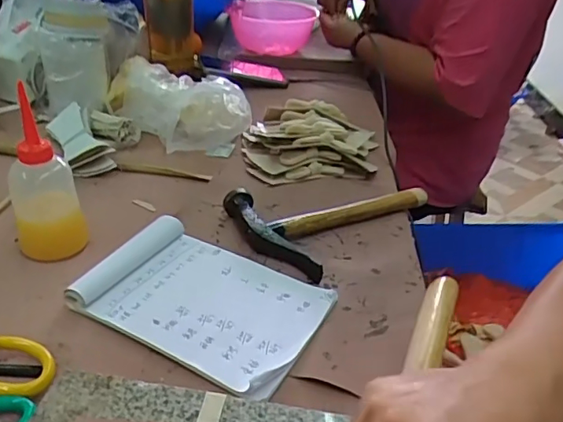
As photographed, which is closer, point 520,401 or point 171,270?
point 520,401

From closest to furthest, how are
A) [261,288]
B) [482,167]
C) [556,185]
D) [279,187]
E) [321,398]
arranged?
[321,398]
[261,288]
[279,187]
[482,167]
[556,185]

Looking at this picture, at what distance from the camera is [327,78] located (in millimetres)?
1089

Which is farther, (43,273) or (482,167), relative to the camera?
(482,167)

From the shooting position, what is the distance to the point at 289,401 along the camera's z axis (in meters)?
0.416

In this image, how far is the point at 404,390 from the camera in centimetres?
23.7

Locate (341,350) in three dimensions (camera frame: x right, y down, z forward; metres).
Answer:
(0.050, 0.116, 0.439)

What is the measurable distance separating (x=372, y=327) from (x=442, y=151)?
2.277ft

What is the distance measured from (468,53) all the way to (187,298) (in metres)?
0.678

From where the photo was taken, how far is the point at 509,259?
104.6 cm

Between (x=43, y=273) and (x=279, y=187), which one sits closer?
(x=43, y=273)

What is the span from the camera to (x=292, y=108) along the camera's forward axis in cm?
77.3

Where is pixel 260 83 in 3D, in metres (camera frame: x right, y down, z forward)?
(-0.039, -0.240, 1.005)

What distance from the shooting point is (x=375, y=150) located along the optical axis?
782mm

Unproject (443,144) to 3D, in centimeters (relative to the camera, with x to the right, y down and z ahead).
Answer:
(32.3, -13.3, 106.2)

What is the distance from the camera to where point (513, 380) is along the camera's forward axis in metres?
0.239

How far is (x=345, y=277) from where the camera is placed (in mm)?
522

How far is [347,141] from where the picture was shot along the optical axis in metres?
0.708

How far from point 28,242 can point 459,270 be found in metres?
0.802

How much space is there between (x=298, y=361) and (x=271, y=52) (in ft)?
2.858

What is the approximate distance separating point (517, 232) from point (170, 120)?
72.1 cm

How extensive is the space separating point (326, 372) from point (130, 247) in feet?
0.743

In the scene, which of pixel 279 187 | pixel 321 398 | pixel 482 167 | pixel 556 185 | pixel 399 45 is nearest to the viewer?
pixel 321 398
